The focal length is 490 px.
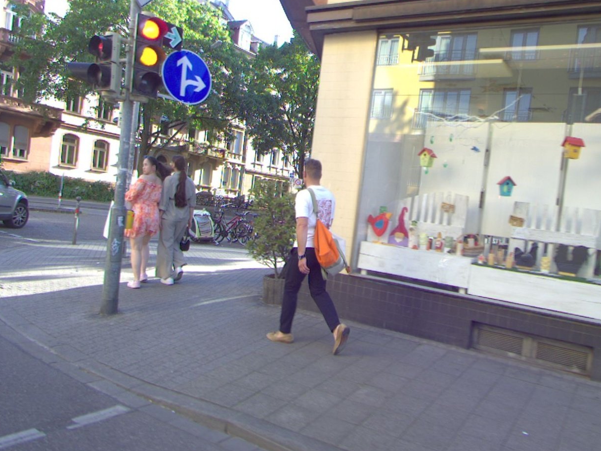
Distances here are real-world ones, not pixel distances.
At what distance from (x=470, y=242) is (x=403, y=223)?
856mm

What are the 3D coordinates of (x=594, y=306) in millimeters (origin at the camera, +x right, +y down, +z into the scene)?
(2674, 712, 4107)

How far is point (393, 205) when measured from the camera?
6197 millimetres

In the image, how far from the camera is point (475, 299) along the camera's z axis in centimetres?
476

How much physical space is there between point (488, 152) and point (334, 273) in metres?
2.48

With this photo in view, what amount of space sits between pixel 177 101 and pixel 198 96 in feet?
0.91

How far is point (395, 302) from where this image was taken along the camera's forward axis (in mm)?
5205

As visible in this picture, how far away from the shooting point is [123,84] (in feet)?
18.2

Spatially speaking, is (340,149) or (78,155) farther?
(78,155)

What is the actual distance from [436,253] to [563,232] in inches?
53.1

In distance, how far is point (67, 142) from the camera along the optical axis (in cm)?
3999

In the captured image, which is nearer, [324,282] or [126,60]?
[324,282]

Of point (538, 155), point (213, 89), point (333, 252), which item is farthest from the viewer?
point (213, 89)

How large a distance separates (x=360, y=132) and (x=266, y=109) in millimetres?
30473

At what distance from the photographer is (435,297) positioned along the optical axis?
492 centimetres

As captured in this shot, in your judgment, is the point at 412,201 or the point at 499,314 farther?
the point at 412,201

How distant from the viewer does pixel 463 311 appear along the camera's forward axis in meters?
4.75

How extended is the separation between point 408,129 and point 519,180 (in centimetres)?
166

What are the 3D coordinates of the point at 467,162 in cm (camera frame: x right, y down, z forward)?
(195, -71, 546)

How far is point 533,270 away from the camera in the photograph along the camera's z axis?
4.81m

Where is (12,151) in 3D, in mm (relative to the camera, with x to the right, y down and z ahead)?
(-19282, -4842, 36510)

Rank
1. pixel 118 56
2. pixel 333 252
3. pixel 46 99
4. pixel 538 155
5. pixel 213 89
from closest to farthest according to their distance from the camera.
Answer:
1. pixel 333 252
2. pixel 538 155
3. pixel 118 56
4. pixel 213 89
5. pixel 46 99

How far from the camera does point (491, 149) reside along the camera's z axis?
5.48 metres
